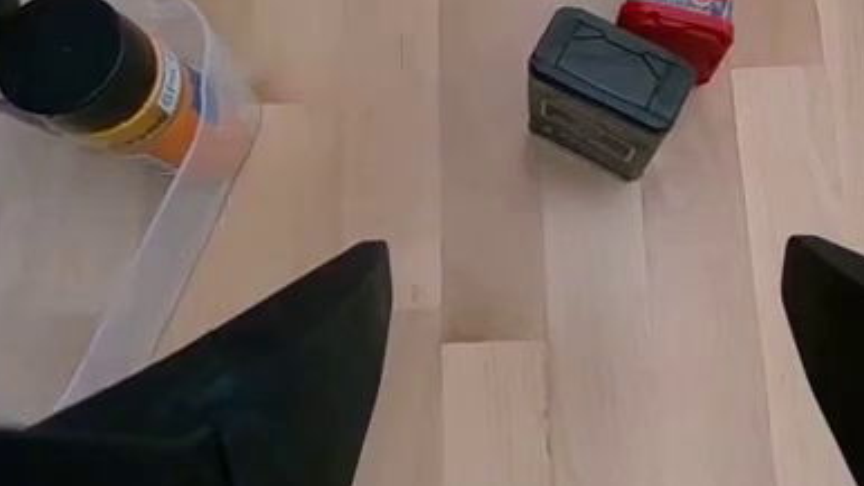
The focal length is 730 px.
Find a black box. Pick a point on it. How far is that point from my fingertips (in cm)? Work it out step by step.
Where the fingertips would meet: at (586, 272), depth ≈ 10.9 cm
Black box: at (612, 83), depth ≈ 26.8 cm
Forward = object depth - fingertip depth = 26.8 - 10.9 = 15.9 cm
Right of the fingertips ≈ 2.5 cm
Down from the fingertips ≈ -4.2 cm
Straight-line distance = √(forward² + right² + down²) = √(15.9² + 2.5² + (-4.2)²) = 16.6 cm
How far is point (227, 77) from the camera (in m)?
0.32
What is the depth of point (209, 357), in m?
0.07
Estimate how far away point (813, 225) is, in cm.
33.3
